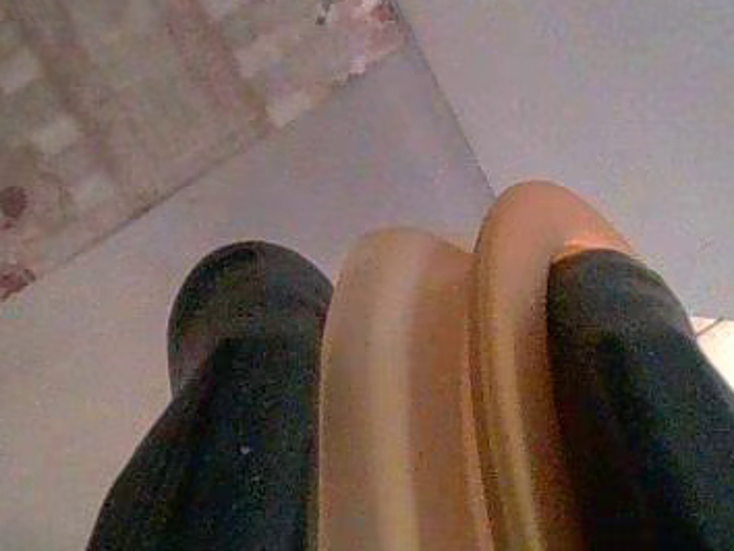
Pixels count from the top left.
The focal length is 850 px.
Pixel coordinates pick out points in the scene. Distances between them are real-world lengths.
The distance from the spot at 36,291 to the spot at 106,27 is 21.0 centimeters.
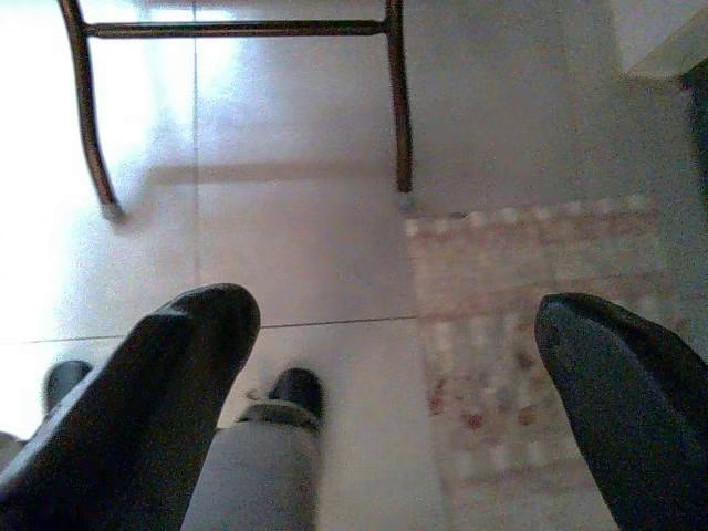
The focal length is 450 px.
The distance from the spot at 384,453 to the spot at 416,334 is 16.7 centimeters.
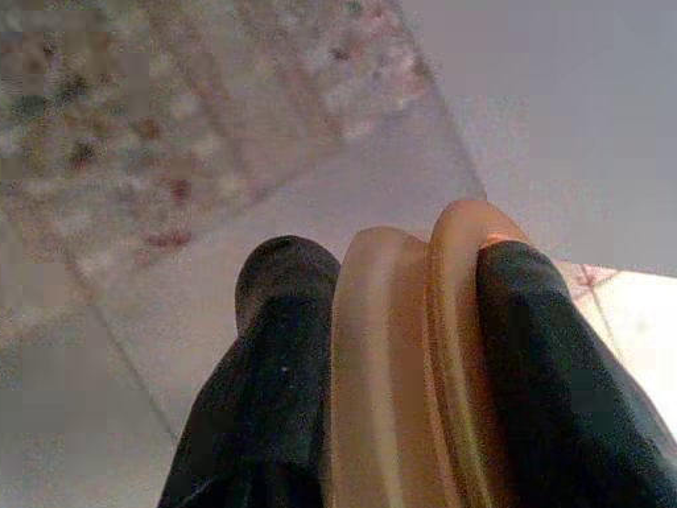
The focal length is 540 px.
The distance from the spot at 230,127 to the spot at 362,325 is 59.4 centimeters.
